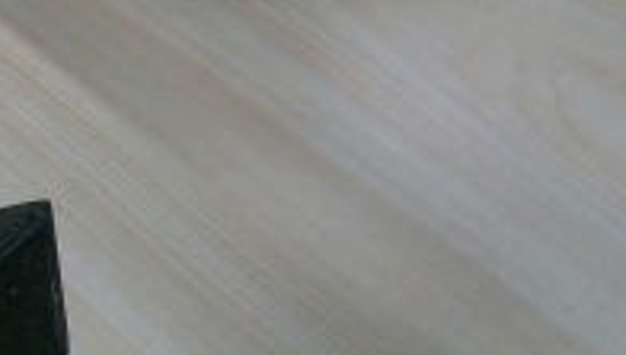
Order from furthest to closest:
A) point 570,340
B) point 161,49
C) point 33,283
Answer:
1. point 161,49
2. point 570,340
3. point 33,283

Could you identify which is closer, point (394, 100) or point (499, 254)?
point (499, 254)

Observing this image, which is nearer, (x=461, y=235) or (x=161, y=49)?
(x=461, y=235)

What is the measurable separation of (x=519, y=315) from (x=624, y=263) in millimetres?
35

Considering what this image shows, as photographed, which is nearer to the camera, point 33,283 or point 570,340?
point 33,283

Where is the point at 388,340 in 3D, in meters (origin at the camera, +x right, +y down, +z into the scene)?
(0.022, 0.046, 0.196)

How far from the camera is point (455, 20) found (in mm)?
236

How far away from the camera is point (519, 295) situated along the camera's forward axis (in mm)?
197

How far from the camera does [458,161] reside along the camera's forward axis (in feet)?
0.707

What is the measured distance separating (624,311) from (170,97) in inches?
6.14

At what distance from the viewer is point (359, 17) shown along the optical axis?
9.44 inches

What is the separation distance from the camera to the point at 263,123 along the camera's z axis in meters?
0.227

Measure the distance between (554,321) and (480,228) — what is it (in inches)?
1.32

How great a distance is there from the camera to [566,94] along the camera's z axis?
0.725 feet

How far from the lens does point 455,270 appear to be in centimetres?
20.2

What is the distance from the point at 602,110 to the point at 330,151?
0.088m

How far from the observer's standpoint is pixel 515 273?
200 mm

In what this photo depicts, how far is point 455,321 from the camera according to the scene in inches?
7.72

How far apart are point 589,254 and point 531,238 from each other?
17mm

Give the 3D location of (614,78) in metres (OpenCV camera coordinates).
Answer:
(0.098, -0.032, 0.222)

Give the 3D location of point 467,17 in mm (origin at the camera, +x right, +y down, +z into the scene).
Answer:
(53, -55, 236)

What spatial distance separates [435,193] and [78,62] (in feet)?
0.430

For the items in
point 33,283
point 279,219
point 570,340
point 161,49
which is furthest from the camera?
point 161,49
